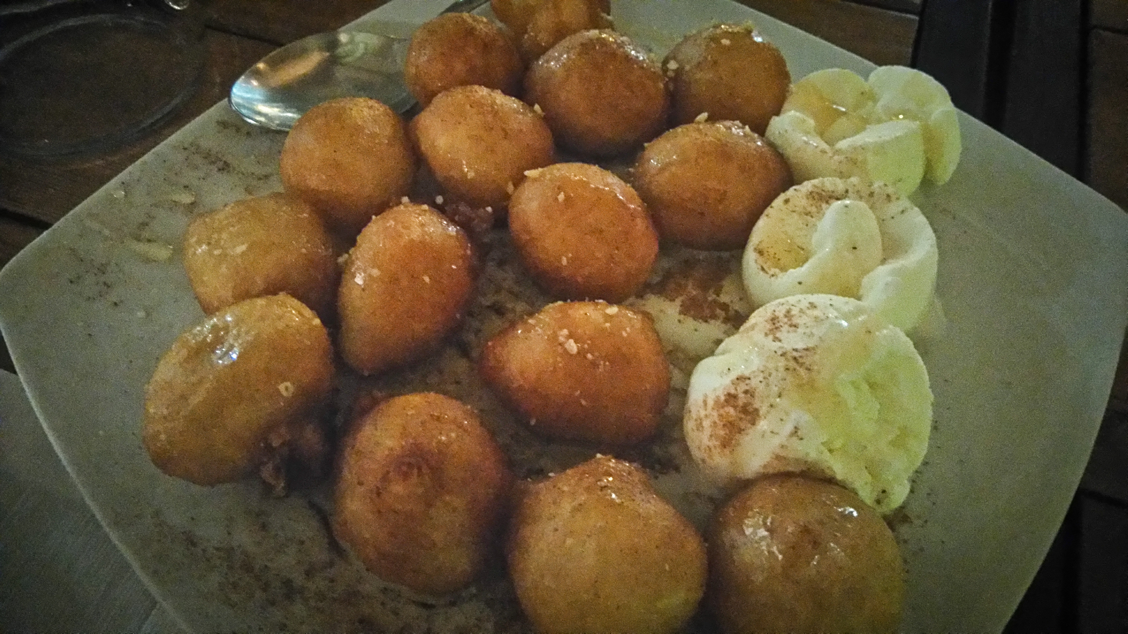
**How much is the width of the white whipped cream dollop located at 812,400?**
53 mm

**How much is the width of the golden fried dough ball located at 421,493?**
36 mm

**Give me the range from the camera to the white whipped cream dollop located at 812,400.**
201 mm

